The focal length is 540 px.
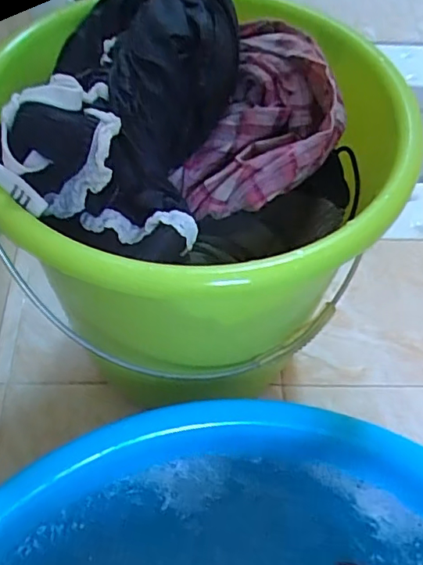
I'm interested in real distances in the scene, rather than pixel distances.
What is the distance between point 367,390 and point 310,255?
0.34 meters

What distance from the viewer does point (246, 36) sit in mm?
417

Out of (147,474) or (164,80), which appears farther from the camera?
(147,474)

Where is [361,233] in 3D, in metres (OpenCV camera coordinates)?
(0.089, -0.029, 0.330)

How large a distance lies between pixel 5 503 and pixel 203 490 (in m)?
0.14

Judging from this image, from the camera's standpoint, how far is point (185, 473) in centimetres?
40.3

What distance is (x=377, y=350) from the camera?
62.6 centimetres

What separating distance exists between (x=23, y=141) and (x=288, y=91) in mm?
184

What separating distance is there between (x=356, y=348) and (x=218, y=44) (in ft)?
1.26

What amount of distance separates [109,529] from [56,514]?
0.04 metres

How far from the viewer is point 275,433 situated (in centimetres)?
40.3

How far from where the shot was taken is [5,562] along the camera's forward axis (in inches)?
14.09

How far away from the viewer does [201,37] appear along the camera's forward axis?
359 mm

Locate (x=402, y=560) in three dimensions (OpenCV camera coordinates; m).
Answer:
(0.136, 0.198, 0.384)

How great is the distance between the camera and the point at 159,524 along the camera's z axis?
0.39 meters

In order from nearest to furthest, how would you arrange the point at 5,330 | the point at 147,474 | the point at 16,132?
the point at 16,132
the point at 147,474
the point at 5,330

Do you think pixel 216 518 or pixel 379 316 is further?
pixel 379 316

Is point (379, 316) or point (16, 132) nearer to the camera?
point (16, 132)

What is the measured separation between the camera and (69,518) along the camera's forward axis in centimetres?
37.7

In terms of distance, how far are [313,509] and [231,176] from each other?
0.815ft

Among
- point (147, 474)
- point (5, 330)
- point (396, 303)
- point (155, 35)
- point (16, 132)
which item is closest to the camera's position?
point (16, 132)

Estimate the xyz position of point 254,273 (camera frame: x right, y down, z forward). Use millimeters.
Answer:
(24, -5, 308)

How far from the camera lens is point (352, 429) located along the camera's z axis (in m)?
0.40
